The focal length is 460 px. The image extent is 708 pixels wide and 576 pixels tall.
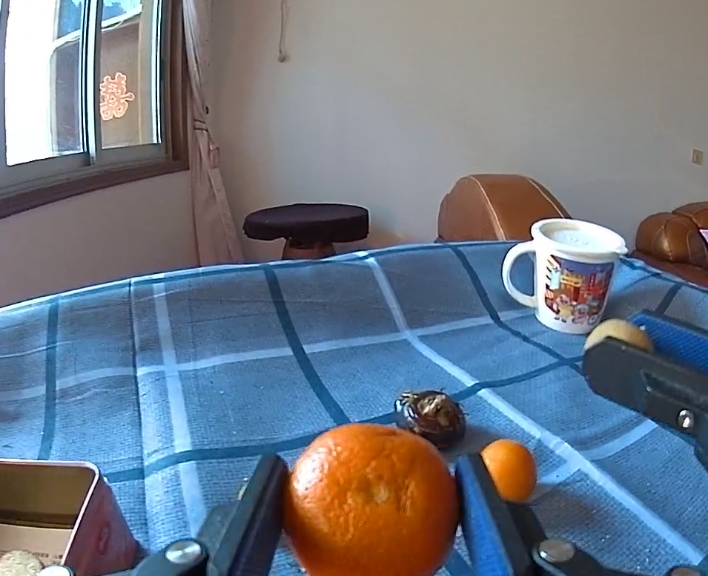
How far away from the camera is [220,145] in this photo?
2.488 metres

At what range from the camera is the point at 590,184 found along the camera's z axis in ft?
7.566

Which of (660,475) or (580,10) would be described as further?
(580,10)

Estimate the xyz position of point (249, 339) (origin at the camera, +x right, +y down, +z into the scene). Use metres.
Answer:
(-0.087, 0.042, 0.368)

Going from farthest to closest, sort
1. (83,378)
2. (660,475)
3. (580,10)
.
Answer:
(580,10)
(83,378)
(660,475)

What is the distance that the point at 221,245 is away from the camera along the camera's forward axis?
7.826ft

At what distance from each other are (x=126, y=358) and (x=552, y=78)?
2.549 m

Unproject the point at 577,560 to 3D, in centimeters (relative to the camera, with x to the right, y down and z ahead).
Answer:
(4.2, 4.9, 6.5)

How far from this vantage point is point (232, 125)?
8.043 feet

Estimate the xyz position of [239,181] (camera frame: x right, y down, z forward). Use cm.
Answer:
(-66.2, -63.0, 254.5)

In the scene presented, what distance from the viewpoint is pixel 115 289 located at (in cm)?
37.4

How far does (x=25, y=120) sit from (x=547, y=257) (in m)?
1.649

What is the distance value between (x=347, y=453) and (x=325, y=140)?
2499mm

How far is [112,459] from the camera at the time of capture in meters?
0.244

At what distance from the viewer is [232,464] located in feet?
0.795

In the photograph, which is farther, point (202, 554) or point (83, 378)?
point (83, 378)

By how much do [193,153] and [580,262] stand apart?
2.245m

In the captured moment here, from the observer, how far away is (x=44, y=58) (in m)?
1.222

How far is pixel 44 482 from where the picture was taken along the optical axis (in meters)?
0.171

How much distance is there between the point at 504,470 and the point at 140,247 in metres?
1.973

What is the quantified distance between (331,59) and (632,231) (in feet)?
6.565

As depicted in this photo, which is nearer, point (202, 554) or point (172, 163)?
point (202, 554)

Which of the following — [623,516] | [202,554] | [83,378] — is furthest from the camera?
[83,378]
